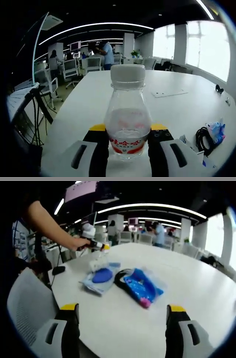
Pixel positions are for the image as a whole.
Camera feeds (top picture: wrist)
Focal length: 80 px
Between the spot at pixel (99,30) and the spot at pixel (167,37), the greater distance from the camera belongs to the spot at pixel (99,30).
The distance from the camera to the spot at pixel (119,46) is 5.29 m.
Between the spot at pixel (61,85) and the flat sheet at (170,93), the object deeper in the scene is the spot at pixel (61,85).
